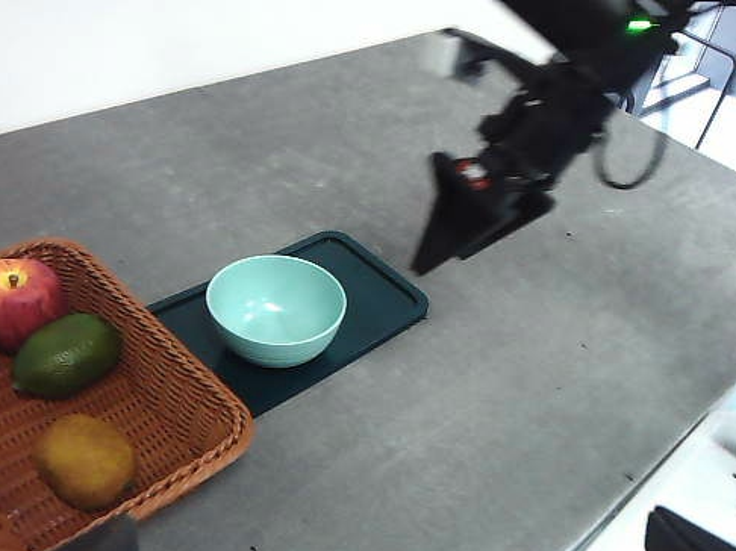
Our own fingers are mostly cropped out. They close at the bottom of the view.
- Compared with the jaws, is the tan fruit on the left or the right? Answer in a sentence.
- Horizontally, the tan fruit is offset from the gripper to the left.
- Distance the end effector must still advance to draw level with the tan fruit? Answer in a sentence.
- Along the tool axis, the tan fruit sits beyond the tool tip by 12.1 in.
